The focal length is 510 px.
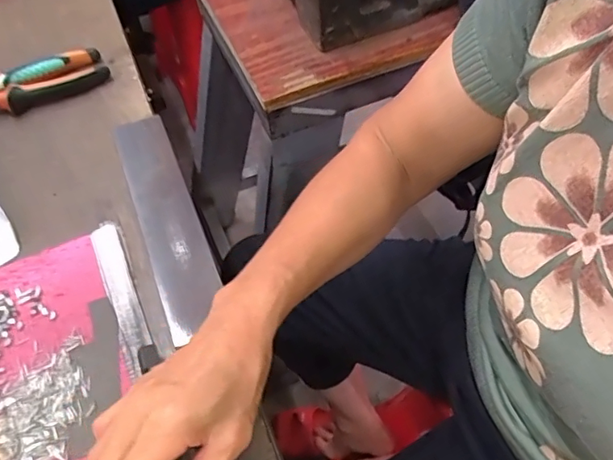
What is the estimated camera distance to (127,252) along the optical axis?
17.32 inches

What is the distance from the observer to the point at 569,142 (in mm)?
270

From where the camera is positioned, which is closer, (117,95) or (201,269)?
(201,269)

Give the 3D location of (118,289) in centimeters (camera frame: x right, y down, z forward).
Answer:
(-15.0, 4.7, 40.8)

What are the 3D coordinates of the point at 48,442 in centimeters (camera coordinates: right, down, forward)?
(-17.4, 14.3, 34.5)

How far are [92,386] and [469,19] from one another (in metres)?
0.358

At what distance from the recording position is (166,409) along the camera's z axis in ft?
0.888

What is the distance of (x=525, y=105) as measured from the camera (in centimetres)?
29.9

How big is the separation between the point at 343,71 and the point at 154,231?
0.302m

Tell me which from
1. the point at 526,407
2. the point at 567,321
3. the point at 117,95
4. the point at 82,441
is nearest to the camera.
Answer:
the point at 567,321

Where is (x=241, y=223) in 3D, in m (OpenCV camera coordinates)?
(-0.163, -0.015, 1.290)

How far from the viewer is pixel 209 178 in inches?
41.16

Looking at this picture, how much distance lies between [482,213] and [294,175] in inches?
15.10

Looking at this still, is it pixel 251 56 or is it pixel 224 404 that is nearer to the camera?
pixel 224 404

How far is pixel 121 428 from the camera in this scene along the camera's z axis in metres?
0.283

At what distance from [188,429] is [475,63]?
0.906 ft

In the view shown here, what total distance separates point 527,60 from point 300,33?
404mm

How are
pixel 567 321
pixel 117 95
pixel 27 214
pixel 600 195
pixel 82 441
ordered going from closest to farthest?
pixel 600 195, pixel 567 321, pixel 82 441, pixel 27 214, pixel 117 95

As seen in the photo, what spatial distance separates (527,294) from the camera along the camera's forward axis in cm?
32.0

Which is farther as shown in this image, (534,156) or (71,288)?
(71,288)

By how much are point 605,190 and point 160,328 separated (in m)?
0.314

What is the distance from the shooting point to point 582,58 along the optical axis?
0.850ft

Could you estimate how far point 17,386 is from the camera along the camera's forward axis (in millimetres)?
368
